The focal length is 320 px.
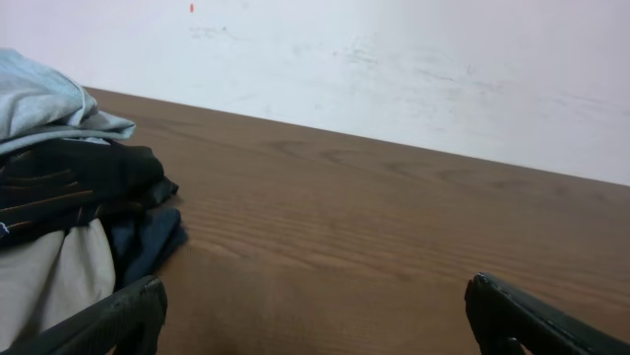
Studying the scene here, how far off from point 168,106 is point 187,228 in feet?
1.077

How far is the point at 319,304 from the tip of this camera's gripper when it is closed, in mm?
207

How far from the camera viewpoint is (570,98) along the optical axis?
0.583 meters

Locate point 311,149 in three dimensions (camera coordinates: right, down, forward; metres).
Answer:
(-0.011, -0.048, 0.538)

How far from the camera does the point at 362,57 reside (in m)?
0.545

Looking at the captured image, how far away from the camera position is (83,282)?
0.192 meters

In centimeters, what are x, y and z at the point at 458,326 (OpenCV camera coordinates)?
(13.0, 13.8, 29.4)

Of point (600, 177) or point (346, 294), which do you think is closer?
point (346, 294)

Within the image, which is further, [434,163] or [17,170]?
[434,163]

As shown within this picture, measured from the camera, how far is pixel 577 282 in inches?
14.95

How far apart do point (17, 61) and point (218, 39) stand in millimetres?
295

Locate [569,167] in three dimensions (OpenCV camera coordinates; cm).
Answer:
(52.3, -2.3, 65.9)

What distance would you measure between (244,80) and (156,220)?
1.160ft

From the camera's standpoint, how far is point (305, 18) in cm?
51.5

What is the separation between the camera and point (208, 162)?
0.443 meters

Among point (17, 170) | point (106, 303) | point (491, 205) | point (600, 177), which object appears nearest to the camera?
point (106, 303)

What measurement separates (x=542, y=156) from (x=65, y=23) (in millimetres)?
911

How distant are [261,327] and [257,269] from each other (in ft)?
0.196

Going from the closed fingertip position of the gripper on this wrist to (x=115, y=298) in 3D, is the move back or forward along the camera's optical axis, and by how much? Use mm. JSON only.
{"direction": "back", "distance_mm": 20}

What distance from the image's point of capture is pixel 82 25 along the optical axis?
52.7 centimetres

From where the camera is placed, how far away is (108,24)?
0.524m

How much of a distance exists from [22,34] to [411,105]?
27.01 inches

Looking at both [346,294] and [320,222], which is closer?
[346,294]

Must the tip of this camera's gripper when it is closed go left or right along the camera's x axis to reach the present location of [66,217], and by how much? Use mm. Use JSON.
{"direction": "left", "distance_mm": 160}

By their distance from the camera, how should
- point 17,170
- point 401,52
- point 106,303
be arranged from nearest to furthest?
point 106,303 → point 17,170 → point 401,52

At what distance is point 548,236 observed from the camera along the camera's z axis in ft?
1.488

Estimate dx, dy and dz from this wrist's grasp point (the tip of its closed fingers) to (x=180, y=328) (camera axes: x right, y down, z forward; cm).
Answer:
(-10.5, 8.2, 14.8)
